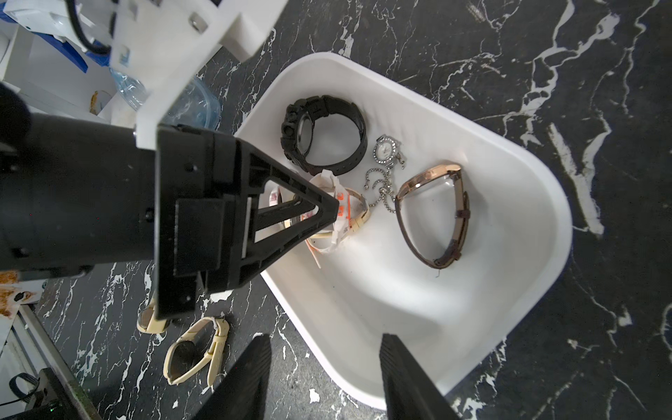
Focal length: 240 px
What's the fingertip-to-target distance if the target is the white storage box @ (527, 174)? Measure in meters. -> 0.138
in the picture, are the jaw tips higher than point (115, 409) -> yes
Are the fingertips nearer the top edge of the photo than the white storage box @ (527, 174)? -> no
